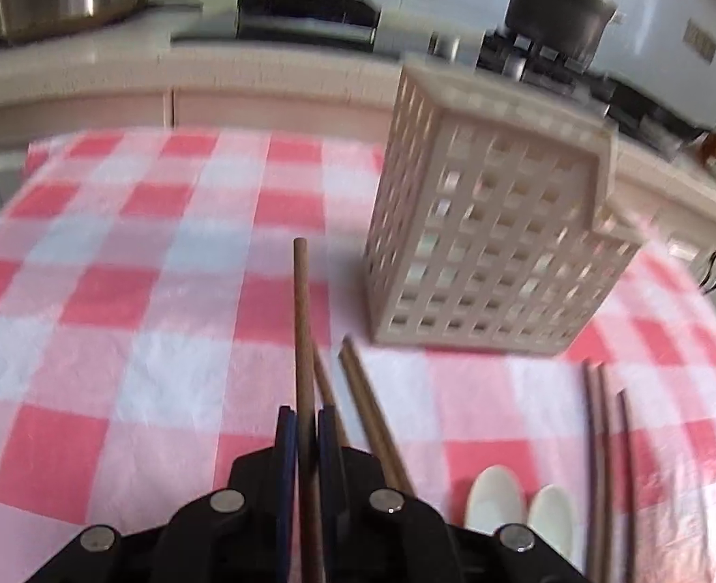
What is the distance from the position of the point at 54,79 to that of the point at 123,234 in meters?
0.260

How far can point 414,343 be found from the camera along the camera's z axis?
24.7 cm

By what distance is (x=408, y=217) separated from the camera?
19.3 centimetres

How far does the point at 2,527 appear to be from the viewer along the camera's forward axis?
115mm

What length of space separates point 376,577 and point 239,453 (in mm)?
137

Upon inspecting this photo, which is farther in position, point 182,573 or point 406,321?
point 406,321

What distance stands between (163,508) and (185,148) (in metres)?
0.361

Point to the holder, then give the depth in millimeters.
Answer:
[494,237], 195 millimeters

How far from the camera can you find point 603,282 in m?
0.221

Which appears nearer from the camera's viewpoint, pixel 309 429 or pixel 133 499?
pixel 309 429

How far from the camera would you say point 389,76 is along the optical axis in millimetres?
401

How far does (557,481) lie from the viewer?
199 millimetres

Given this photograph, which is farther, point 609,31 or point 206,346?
point 609,31

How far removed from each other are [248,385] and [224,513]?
0.147 m

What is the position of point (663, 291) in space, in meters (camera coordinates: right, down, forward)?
(0.356, -0.007, 0.394)

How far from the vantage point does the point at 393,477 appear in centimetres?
18.3

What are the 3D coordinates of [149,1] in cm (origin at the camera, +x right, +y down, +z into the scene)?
(-44.4, -67.6, 70.2)

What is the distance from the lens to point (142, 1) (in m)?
0.599
